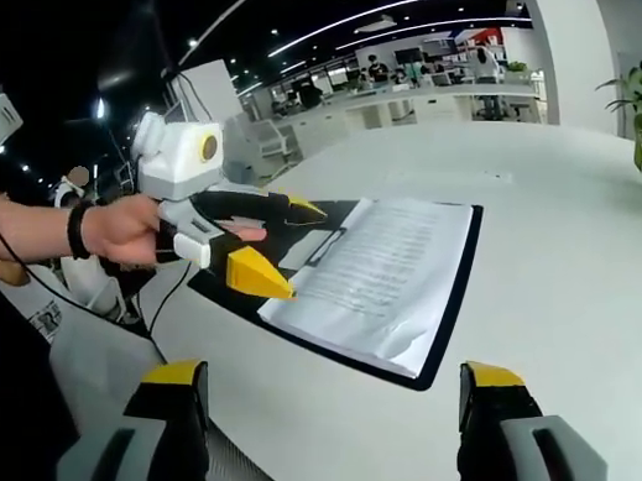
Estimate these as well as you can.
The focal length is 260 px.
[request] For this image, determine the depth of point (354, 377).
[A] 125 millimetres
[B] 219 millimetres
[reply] [B]
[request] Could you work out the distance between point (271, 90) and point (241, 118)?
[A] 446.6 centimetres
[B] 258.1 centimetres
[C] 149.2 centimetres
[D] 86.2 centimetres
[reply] [C]
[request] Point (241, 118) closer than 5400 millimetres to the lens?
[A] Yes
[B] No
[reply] [A]
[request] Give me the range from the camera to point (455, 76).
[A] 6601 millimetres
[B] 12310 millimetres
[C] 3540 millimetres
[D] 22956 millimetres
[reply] [C]
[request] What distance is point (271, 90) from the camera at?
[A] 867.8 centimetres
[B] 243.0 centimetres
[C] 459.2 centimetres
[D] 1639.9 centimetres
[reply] [C]
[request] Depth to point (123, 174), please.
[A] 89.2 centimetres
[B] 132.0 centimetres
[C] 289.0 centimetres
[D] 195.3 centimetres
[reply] [B]
